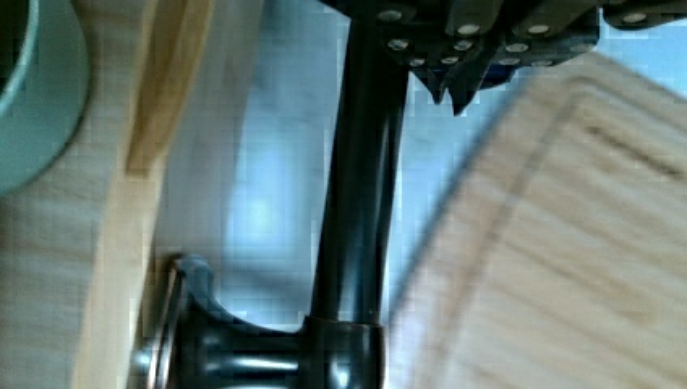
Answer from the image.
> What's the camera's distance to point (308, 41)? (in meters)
0.239 m
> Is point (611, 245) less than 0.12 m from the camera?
No
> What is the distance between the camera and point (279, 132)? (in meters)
0.231 m
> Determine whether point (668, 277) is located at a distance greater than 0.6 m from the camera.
No
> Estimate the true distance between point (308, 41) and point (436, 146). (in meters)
0.079 m
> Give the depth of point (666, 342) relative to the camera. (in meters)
0.231 m
